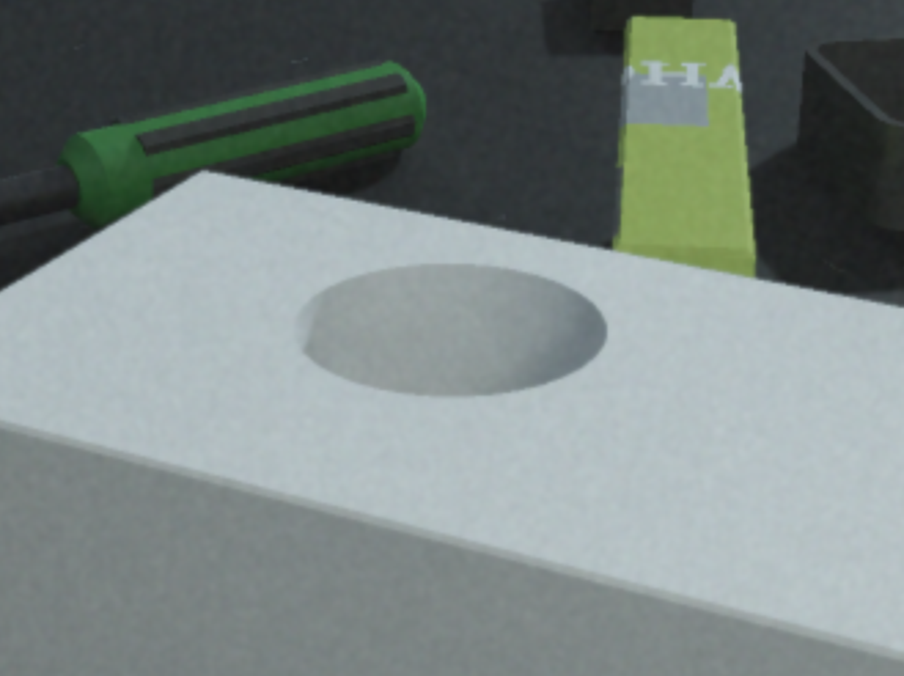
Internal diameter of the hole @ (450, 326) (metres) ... 0.030 m
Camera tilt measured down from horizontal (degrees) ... 25 deg
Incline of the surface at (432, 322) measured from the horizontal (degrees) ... 90 deg
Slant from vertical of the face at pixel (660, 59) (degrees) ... 90 deg
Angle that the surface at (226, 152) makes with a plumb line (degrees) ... 24 deg
